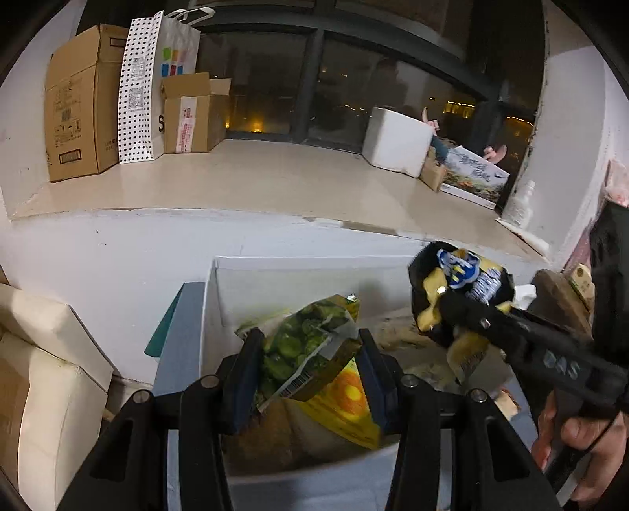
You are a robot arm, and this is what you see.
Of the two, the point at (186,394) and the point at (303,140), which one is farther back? the point at (303,140)
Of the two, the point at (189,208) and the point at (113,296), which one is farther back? the point at (113,296)
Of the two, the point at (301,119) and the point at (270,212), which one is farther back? the point at (301,119)
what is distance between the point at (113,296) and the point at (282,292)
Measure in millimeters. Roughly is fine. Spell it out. three hundred seventy-four millimetres
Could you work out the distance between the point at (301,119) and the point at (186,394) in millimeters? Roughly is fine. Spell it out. eight hundred sixteen millimetres
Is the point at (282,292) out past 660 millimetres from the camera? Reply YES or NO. NO
